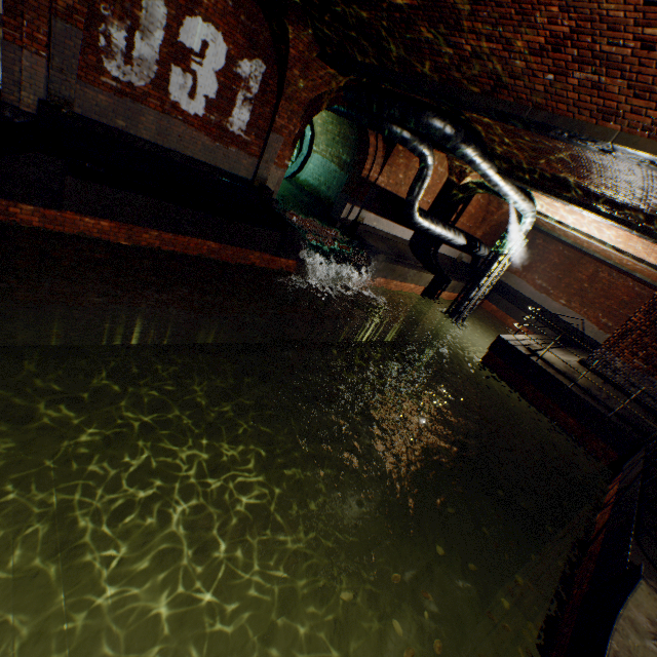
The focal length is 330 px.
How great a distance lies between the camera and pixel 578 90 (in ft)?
13.4

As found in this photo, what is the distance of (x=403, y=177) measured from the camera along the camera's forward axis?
1416 cm

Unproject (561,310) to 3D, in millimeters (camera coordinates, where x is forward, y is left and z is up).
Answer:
(21109, -14941, 1154)

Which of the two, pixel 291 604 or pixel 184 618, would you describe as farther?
pixel 291 604

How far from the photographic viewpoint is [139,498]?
7.30 meters

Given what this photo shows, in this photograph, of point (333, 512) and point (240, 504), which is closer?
point (240, 504)

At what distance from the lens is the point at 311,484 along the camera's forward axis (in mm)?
9547

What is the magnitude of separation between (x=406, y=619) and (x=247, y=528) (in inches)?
159

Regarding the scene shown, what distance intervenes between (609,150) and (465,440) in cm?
1119

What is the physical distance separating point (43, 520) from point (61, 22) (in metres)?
9.51

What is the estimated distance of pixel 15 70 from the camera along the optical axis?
659cm

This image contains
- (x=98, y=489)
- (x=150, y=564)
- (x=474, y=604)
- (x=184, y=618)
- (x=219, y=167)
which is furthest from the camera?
(x=219, y=167)

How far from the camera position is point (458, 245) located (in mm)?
15383

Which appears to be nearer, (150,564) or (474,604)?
(150,564)

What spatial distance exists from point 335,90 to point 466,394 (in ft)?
38.3

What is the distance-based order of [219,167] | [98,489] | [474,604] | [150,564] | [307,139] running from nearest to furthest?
[150,564] < [98,489] < [474,604] < [219,167] < [307,139]

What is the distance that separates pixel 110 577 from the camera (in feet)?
19.6

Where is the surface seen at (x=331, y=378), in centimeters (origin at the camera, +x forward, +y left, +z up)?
(1391, -11, -211)

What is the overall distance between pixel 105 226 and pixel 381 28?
664cm

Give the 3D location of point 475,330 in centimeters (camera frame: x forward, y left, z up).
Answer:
(2269, -1017, -11)

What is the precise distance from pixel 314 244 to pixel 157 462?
24.8ft

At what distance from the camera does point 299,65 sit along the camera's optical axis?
28.2ft

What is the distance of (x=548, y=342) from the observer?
15.9 meters
